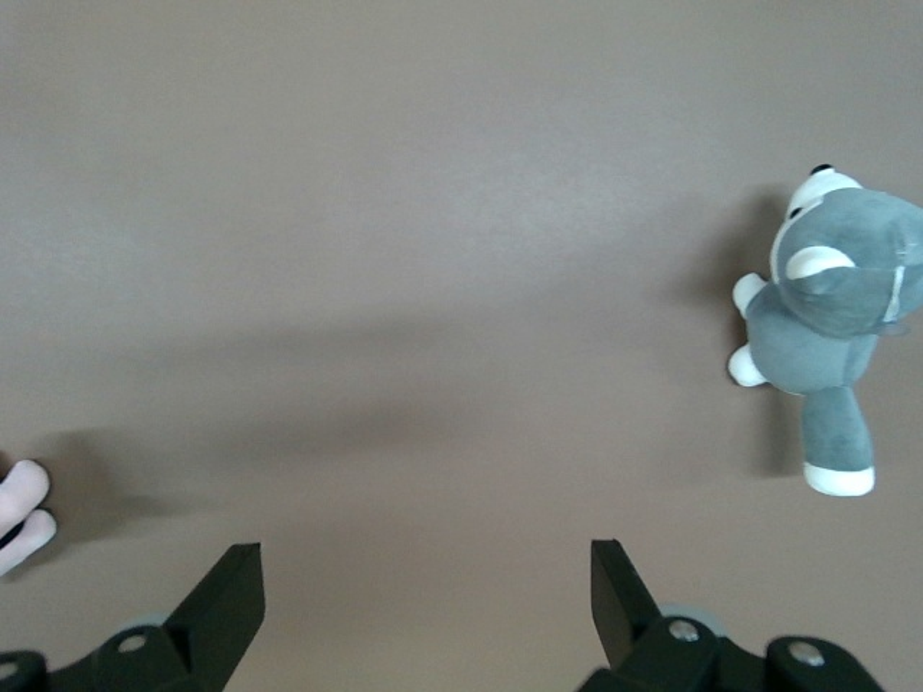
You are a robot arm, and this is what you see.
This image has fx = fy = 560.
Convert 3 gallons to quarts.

3 gallons is equal to 12 quarts.

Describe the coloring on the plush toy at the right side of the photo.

It is blue-gray with white on its face and at the ends of its limbs.

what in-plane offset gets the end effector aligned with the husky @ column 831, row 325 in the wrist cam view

Adjust 12 in to the right and 2 in up.

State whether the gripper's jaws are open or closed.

open

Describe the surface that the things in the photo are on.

They are on a plain, smooth, grayish-beige surface with a soft sheen.

